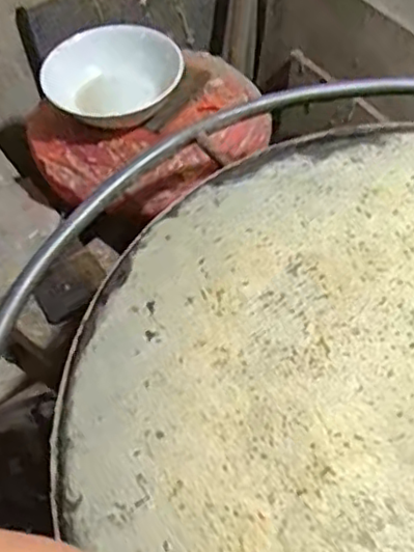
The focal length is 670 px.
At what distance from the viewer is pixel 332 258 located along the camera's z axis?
60.2cm

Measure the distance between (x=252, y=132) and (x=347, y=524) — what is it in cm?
58.4

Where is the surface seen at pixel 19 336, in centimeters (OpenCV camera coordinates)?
(-20.4, 6.6, 75.4)

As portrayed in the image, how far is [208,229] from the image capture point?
0.63 metres

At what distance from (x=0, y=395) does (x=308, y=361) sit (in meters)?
0.41

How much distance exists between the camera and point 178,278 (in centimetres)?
59.6

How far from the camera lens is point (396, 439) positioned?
0.50 metres

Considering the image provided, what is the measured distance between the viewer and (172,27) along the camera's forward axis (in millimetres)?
1251

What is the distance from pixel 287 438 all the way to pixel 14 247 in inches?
20.13

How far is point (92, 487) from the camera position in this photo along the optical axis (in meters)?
0.49

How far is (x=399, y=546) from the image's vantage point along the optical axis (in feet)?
1.48

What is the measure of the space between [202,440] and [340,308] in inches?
6.42

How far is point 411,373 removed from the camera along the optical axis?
52.8cm

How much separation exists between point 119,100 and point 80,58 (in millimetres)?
81

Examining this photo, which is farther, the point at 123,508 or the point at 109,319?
the point at 109,319

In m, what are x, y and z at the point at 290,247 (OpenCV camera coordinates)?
(0.076, -0.026, 0.612)

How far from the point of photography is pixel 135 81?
98.4cm

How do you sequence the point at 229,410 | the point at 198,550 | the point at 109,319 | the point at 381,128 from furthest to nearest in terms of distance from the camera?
the point at 381,128
the point at 109,319
the point at 229,410
the point at 198,550

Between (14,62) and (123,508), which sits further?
(14,62)

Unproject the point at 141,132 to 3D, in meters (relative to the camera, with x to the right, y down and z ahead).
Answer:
(-0.088, -0.195, 0.921)

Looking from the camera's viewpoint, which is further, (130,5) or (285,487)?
(130,5)

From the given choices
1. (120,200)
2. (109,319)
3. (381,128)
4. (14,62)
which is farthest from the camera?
(14,62)

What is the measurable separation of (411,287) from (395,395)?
0.351ft
